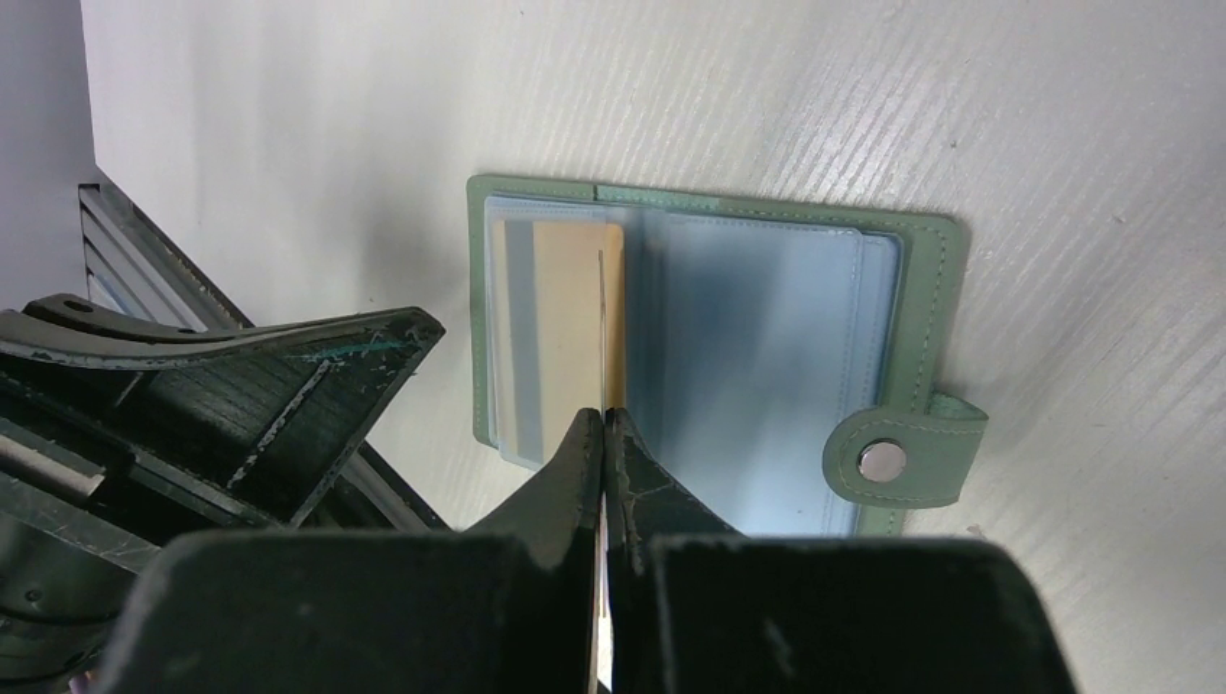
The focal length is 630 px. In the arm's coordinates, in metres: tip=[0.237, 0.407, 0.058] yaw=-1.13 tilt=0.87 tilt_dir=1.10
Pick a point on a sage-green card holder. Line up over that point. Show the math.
Sage-green card holder: pixel (790, 295)
Where the gripper would land: (697, 375)
Error right in the image ≈ 0.026 m
Error up in the image ≈ 0.027 m
Image right, in the arm's axes = (cos(yaw), sin(yaw)) = (cos(-1.13), sin(-1.13)) = (0.427, -0.904)
Image up, in the arm's axes = (-sin(yaw), cos(yaw)) = (0.904, 0.427)
Move = error right × image right + error up × image up = 0.026 × (0.427, -0.904) + 0.027 × (0.904, 0.427) = (0.036, -0.012) m
New position = tip + move = (0.237, 0.407) + (0.036, -0.012) = (0.273, 0.395) m
Distance to move = √(0.036² + (-0.012)²) = 0.038 m
Already lined up (within 0.02 m)? 0.038 ≥ 0.02, so no
